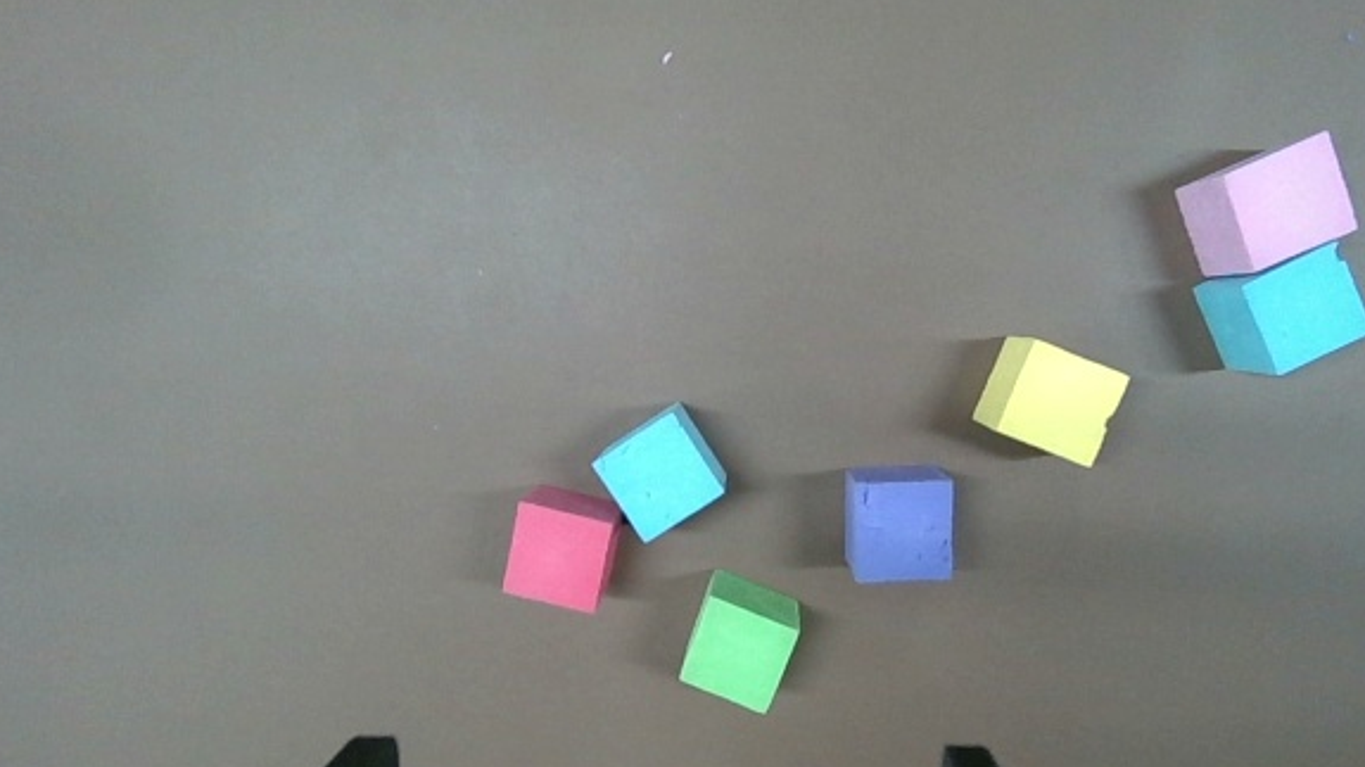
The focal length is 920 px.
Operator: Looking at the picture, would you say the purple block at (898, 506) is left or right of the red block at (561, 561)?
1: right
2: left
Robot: 1
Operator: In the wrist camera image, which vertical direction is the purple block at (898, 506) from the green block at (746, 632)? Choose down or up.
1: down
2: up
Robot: 2
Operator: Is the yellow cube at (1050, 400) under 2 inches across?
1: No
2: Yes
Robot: 1
